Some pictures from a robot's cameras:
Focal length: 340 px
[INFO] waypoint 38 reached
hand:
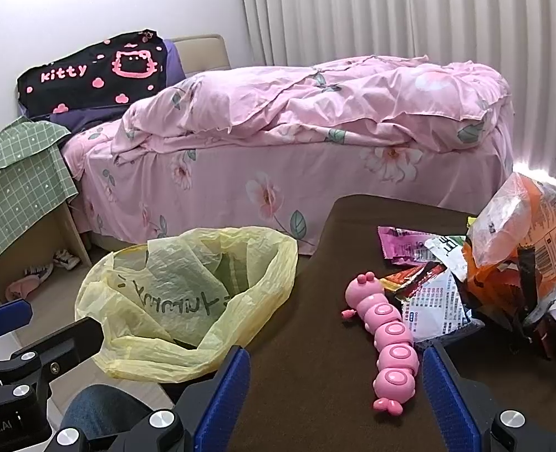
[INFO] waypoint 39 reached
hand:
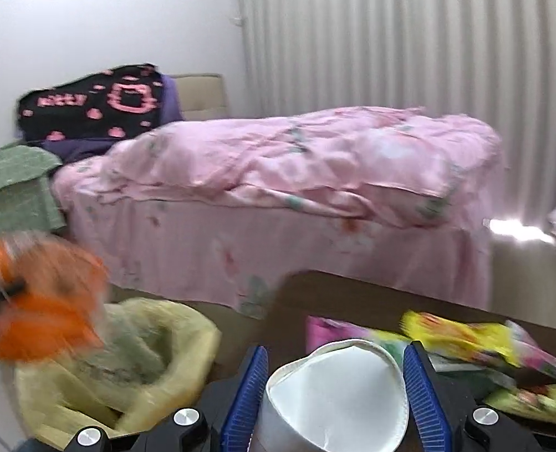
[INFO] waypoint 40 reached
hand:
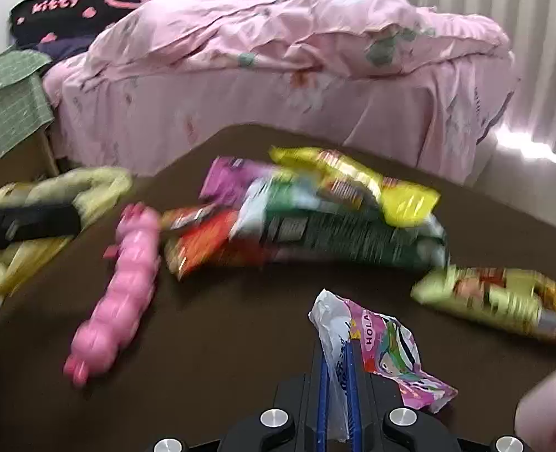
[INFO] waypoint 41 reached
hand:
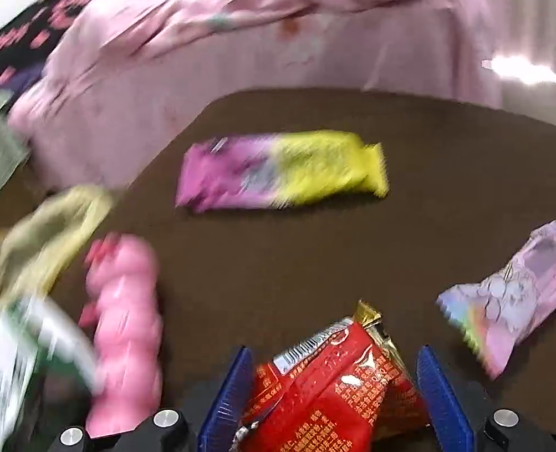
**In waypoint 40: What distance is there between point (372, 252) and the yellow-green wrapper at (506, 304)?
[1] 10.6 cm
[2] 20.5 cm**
1

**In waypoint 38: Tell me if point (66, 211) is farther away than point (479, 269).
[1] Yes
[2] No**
1

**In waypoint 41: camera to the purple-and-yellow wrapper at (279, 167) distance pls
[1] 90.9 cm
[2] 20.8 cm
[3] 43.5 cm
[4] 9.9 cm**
2

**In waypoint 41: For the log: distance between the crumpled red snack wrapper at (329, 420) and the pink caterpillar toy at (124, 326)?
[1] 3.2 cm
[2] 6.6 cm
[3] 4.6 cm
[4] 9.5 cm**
4

